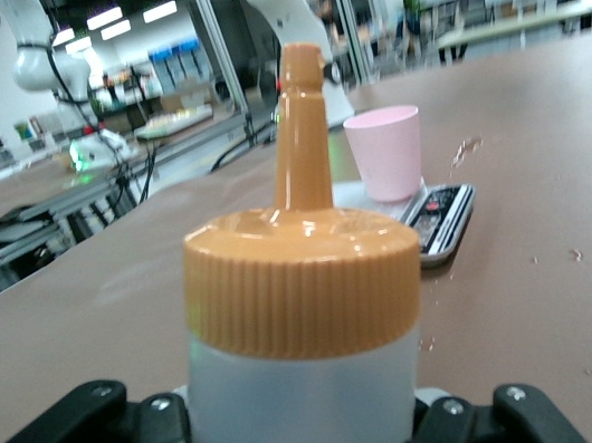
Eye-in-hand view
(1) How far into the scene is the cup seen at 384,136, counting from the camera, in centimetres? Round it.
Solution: 40 cm
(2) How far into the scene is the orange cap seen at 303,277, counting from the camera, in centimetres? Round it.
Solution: 8 cm
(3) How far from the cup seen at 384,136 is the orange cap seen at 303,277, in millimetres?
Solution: 331 mm
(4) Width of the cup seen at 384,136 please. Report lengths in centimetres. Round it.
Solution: 6 cm
